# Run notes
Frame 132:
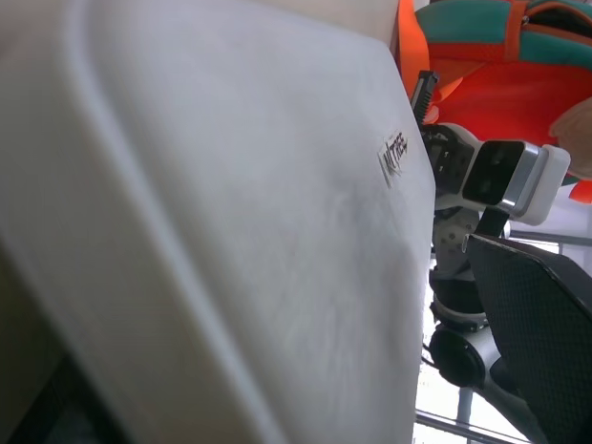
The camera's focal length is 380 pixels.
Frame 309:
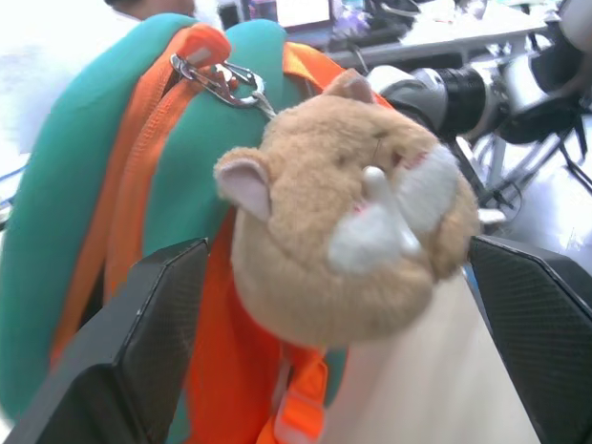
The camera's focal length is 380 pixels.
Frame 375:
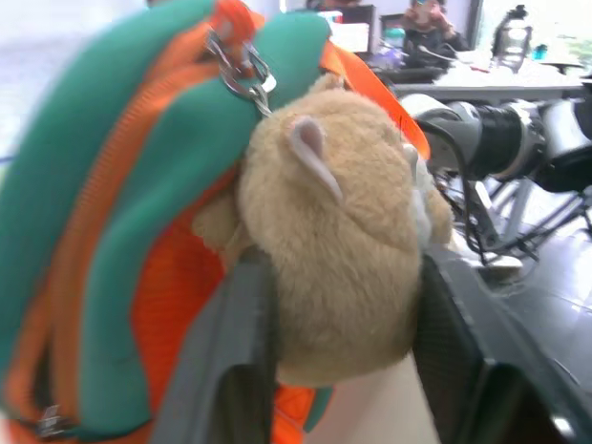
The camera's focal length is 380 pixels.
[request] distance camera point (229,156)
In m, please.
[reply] Approx. 0.091 m
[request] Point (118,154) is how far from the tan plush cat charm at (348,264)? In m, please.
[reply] Approx. 0.062 m
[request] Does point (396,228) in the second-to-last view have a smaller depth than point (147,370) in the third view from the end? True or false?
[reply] False
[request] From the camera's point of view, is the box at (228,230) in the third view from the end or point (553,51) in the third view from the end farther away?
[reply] Point (553,51) in the third view from the end
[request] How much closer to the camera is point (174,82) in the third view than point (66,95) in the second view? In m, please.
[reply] 0.036 m
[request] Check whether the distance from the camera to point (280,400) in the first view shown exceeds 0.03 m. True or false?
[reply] True
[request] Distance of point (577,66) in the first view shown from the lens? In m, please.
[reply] Approx. 0.340 m
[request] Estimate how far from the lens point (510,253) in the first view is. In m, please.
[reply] Approx. 0.079 m
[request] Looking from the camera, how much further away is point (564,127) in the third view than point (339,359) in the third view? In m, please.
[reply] Approx. 0.252 m
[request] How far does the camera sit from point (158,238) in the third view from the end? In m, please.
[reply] Approx. 0.051 m
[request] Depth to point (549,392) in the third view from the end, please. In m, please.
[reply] Approx. 0.067 m
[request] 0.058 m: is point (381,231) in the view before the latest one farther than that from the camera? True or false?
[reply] True
